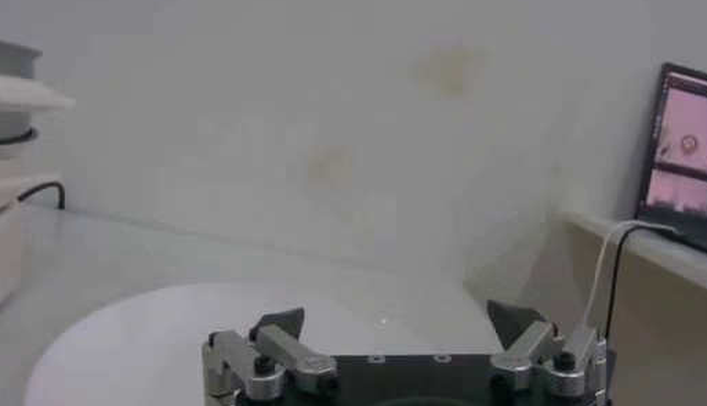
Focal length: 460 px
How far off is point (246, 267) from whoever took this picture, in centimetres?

61.1 centimetres

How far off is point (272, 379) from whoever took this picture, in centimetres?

14.3 centimetres

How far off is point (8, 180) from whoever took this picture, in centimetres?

32.5 centimetres

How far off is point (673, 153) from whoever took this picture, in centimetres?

67.9 centimetres

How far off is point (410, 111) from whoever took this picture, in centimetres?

67.7 centimetres

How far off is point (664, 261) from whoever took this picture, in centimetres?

48.4 centimetres

